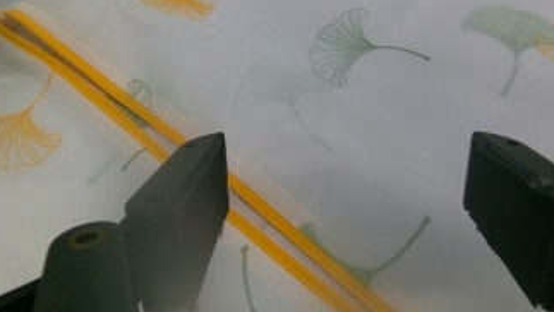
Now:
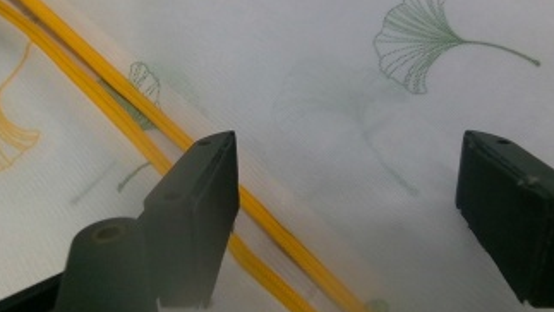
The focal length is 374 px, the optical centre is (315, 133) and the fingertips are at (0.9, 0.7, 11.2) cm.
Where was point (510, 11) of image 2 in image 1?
[410, 23]
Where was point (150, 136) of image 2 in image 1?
[146, 131]
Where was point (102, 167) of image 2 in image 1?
[110, 155]
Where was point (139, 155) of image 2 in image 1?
[138, 144]
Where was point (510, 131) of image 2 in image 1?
[407, 108]
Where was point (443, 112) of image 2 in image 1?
[358, 98]
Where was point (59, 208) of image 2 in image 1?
[79, 187]
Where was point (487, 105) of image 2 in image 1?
[391, 91]
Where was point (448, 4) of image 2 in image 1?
[364, 21]
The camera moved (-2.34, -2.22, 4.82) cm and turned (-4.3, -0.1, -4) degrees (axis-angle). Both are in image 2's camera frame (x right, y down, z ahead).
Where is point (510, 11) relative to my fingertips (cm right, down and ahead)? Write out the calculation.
Match in image 1: (410, 23)
Lens distortion: small
Corrected for the turn = (410, 23) rotated by (4.3, 0.1, 4) degrees = (422, -1)
Shift in x = 422 - 510 = -88 px
Pixels from centre = 422 - 315 = 107 px
Depth = (focal length * move right - pixels from centre * move ahead) / shift = (374 * (-2.34) - 107 * 4.82) / (-88) = (-875.16 - 515.74) / (-88) = -1390.9 / (-88) = 15.8 cm
Right of the camera = (x - centre x) * depth / focal length = (510 - 315) * 15.8 / 374 = 8.2 cm
Down from the camera = (y - centre y) * depth / focal length = (11 - 133) * 15.8 / 374 = -5.2 cm
Offset = (right, down, depth) - fingertips = (8.2, -5.2, 15.8) - (0.9, 0.7, 11.2) = (7.3, -5.9, 4.6) cm
Would the fingertips close on that exact spot? no
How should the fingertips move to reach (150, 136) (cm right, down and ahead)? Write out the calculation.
Match in image 1: (146, 131)
Lens distortion: small
Corrected for the turn = (146, 131) rotated by (4.3, 0.1, 4) degrees = (148, 91)
Shift in y = 91 - 136 = -45 px
Pixels from centre = 91 - 133 = -42 px
Depth = (focal length * move down - pixels from centre * move ahead) / shift = (374 * (-2.22) - (-42) * 4.82) / (-45) = (-830.28 - (-202.44)) / (-45) = -627.84 / (-45) = 14.0 cm
Right of the camera = (x - centre x) * depth / focal length = (150 - 315) * 14.0 / 374 = -6.2 cm
Down from the camera = (y - centre y) * depth / focal length = (136 - 133) * 14.0 / 374 = 0.1 cm
Offset = (right, down, depth) - fingertips = (-6.2, 0.1, 14.0) - (0.9, 0.7, 11.2) = (-7.1, -0.6, 2.8) cm
Would the fingertips close on that exact spot? no
